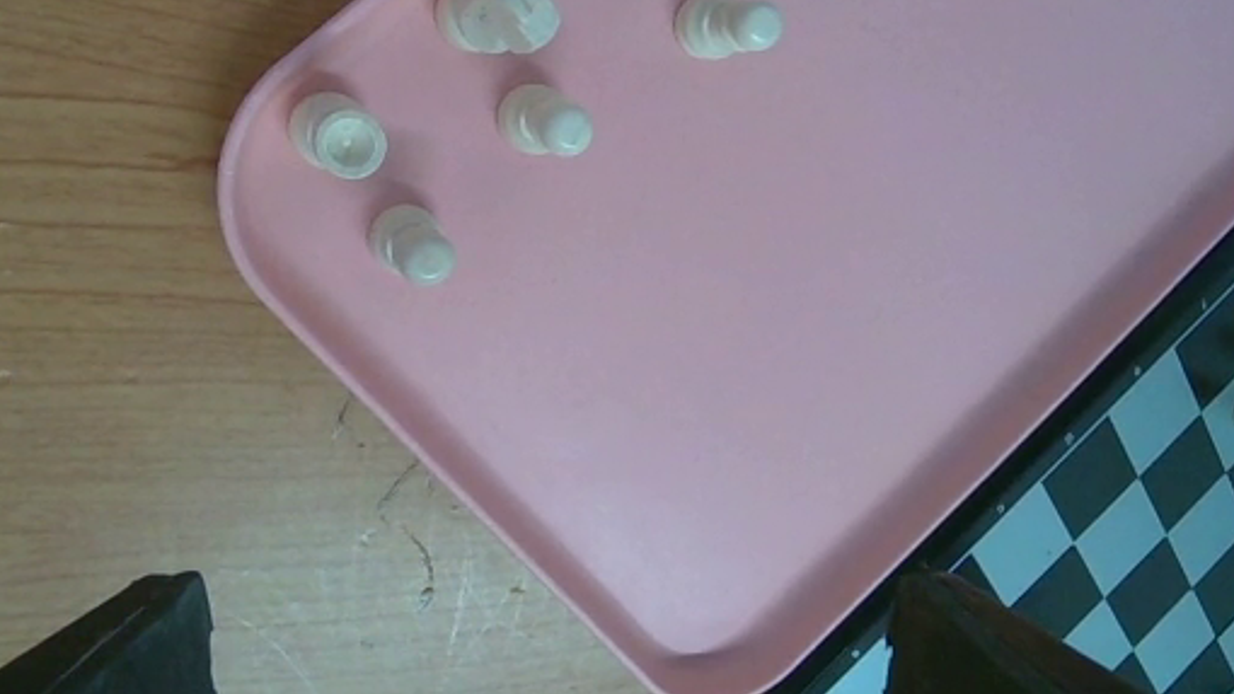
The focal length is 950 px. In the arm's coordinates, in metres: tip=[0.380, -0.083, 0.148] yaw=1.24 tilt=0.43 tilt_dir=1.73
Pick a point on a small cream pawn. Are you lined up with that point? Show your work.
Small cream pawn: pixel (717, 22)
Spot straight below the gripper: (333, 322)
Gap right in the picture ≈ 0.087 m
Gap up in the picture ≈ 0.066 m
Picture right, in the arm's axes = (cos(yaw), sin(yaw)) = (cos(1.24), sin(1.24)) = (0.325, 0.946)
Picture up, in the arm's axes = (-sin(yaw), cos(yaw)) = (-0.946, 0.325)
Move = gap right × picture right + gap up × picture up = 0.087 × (0.325, 0.946) + 0.066 × (-0.946, 0.325) = (-0.034, 0.104) m
Goal = tip + move = (0.380, -0.083) + (-0.034, 0.104) = (0.346, 0.021) m
Distance to move = √((-0.034)² + 0.104²) = 0.109 m
Lined up (within 0.02 m)? 0.109 ≥ 0.02, so no
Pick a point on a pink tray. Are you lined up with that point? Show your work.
Pink tray: pixel (729, 347)
Spot straight below the gripper: (333, 322)
Gap right in the picture ≈ 0.105 m
Gap up in the picture ≈ -0.018 m
Picture right, in the arm's axes = (cos(yaw), sin(yaw)) = (cos(1.24), sin(1.24)) = (0.325, 0.946)
Picture up, in the arm's axes = (-sin(yaw), cos(yaw)) = (-0.946, 0.325)
Move = gap right × picture right + gap up × picture up = 0.105 × (0.325, 0.946) + (-0.018) × (-0.946, 0.325) = (0.051, 0.093) m
Goal = tip + move = (0.380, -0.083) + (0.051, 0.093) = (0.431, 0.010) m
Distance to move = √(0.051² + 0.093²) = 0.106 m
Lined up (within 0.02 m)? 0.106 ≥ 0.02, so no
